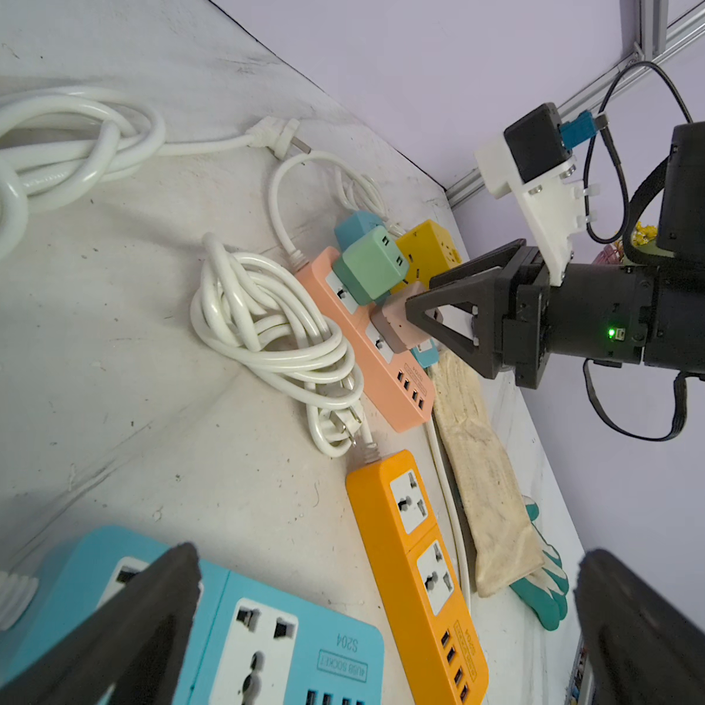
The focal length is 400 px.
How much more forward travel do the fingers need to be level with the orange power strip at (397, 383)? Answer in millimetres.
218 mm.
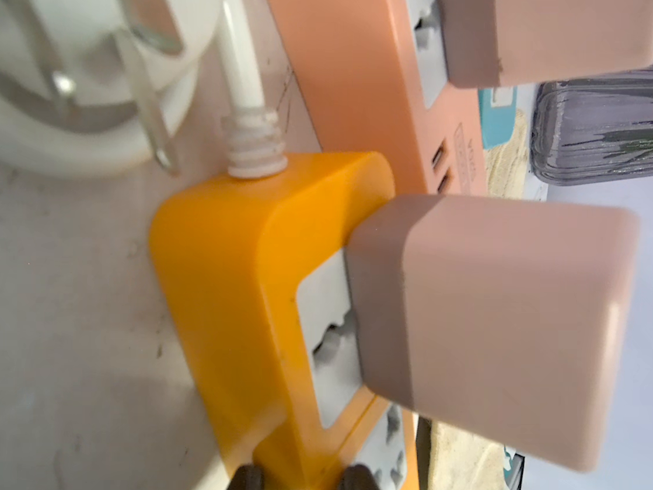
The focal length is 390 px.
How much more forward travel do the fingers need to be level with the light blue power strip? Answer in millimetres.
99 mm.
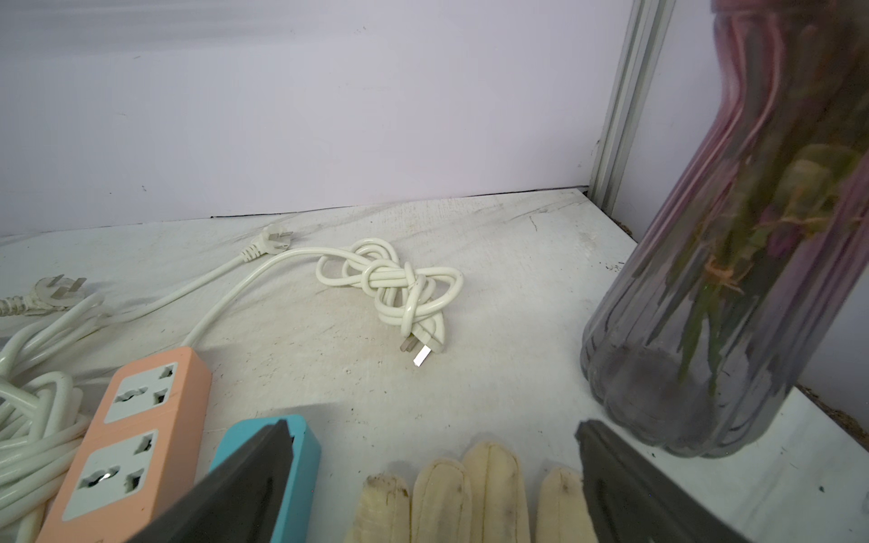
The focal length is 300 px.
How much more forward travel do the fingers need to be level with the dark vase? Answer in millimetres.
65 mm.
